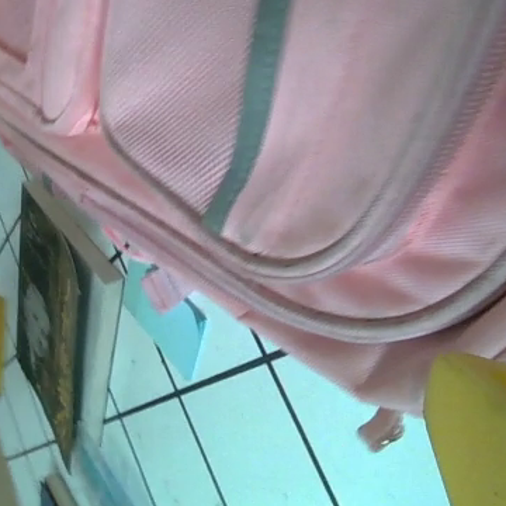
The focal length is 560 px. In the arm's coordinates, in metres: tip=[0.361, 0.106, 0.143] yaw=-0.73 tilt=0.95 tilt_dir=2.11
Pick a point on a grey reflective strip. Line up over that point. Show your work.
Grey reflective strip: at (273, 9)
Going straight down, the gripper lands at: (454, 270)
Gap right in the picture ≈ -0.048 m
Gap up in the picture ≈ 0.067 m
Picture right, in the arm's axes = (cos(yaw), sin(yaw)) = (cos(-0.73), sin(-0.73)) = (0.745, -0.667)
Picture up, in the arm's axes = (-sin(yaw), cos(yaw)) = (0.667, 0.745)
Move = gap right · picture right + gap up · picture up = -0.048 · (0.745, -0.667) + 0.067 · (0.667, 0.745) = (0.009, 0.082) m
Goal = tip + move = (0.361, 0.106) + (0.009, 0.082) = (0.370, 0.188) m
Distance to move = √(0.009² + 0.082²) = 0.082 m
Lined up already (within 0.02 m)? 0.082 ≥ 0.02, so no
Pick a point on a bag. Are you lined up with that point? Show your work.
Bag: at (326, 70)
Going straight down, the gripper lands at: (454, 270)
Gap right in the picture ≈ -0.031 m
Gap up in the picture ≈ 0.050 m
Picture right, in the arm's axes = (cos(yaw), sin(yaw)) = (cos(-0.73), sin(-0.73)) = (0.745, -0.667)
Picture up, in the arm's axes = (-sin(yaw), cos(yaw)) = (0.667, 0.745)
Move = gap right · picture right + gap up · picture up = -0.031 · (0.745, -0.667) + 0.050 · (0.667, 0.745) = (0.010, 0.058) m
Goal = tip + move = (0.361, 0.106) + (0.010, 0.058) = (0.371, 0.164) m
Distance to move = √(0.010² + 0.058²) = 0.059 m
Lined up (within 0.02 m)? 0.059 ≥ 0.02, so no
